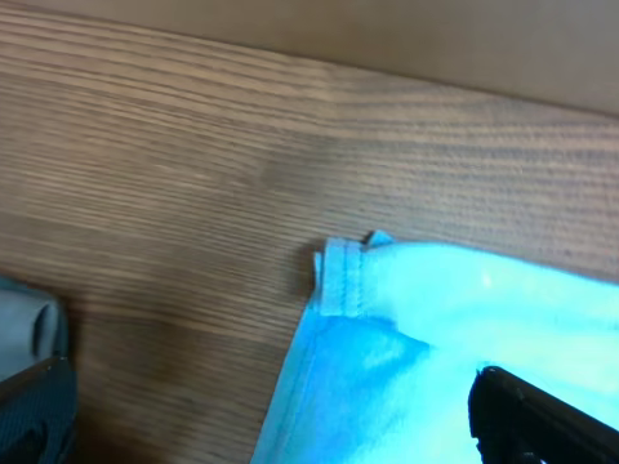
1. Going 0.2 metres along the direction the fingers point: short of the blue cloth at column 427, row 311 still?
No.
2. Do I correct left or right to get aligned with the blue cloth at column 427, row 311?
Right.
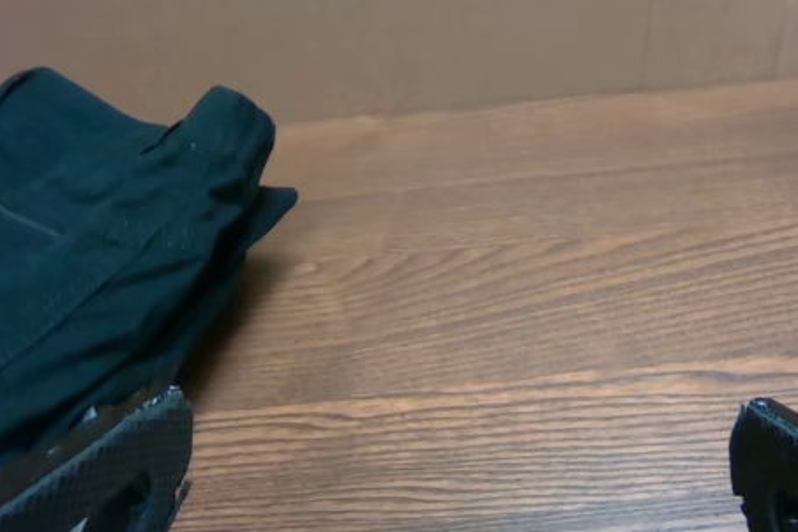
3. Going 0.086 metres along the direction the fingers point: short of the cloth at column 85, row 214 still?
Yes.
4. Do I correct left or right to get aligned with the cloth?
Left.
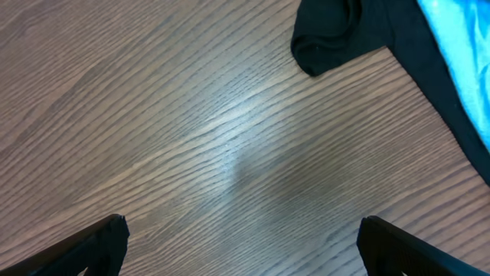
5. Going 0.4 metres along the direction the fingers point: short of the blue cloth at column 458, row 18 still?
No.
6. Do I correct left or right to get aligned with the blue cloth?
Right.
